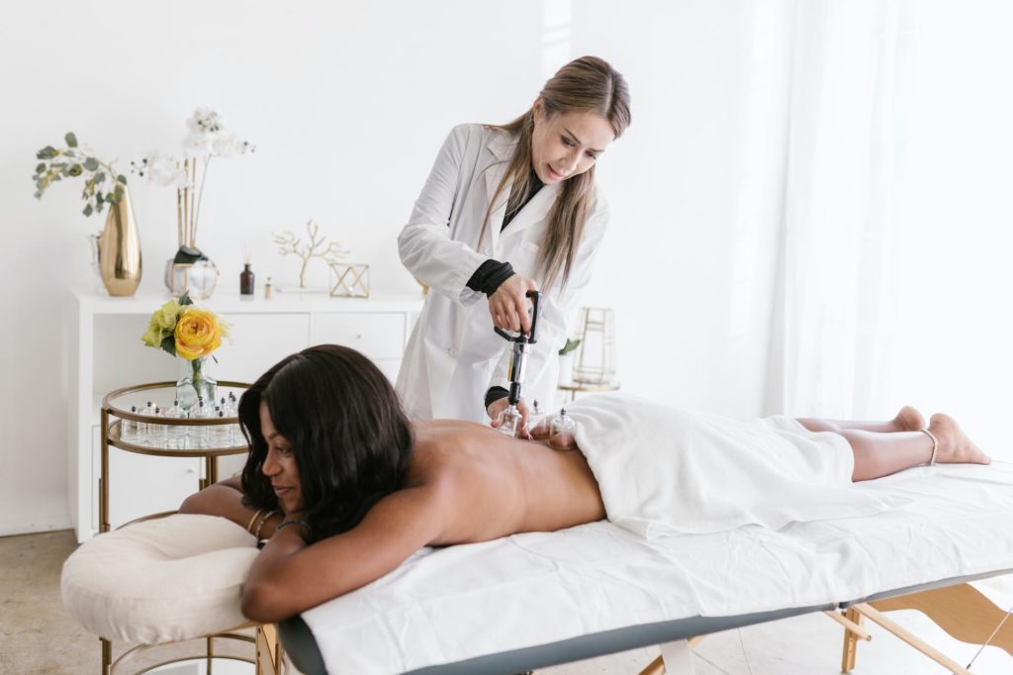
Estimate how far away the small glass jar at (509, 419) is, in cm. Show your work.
Endpoints: (509, 405), (509, 436)
Physical span ~ 5.9 cm
Span in pixels = 436 - 405 = 31 px
Focal length ~ 890 px
Distance = focal length * physical span / span in pixels = 890 * 5.9 / 31 = 169.4 cm
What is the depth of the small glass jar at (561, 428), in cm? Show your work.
Endpoints: (564, 408), (562, 449)
Physical span ~ 7.6 cm
Span in pixels = sqrt((564 - 562)**2 + (449 - 408)**2) = 41 px
Distance = focal length * physical span / span in pixels = 890 * 7.6 / 41 = 165.0 cm
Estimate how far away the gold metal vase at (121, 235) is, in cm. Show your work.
Endpoints: (119, 186), (126, 297)
Physical span ~ 35.2 cm
Span in pixels = sqrt((126 - 119)**2 + (297 - 186)**2) = 111 px
Distance = focal length * physical span / span in pixels = 890 * 35.2 / 111 = 282.2 cm
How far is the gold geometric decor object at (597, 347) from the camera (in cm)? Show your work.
Endpoints: (594, 307), (594, 387)
Physical span ~ 34.2 cm
Span in pixels = 387 - 307 = 80 px
Distance = focal length * physical span / span in pixels = 890 * 34.2 / 80 = 380.5 cm
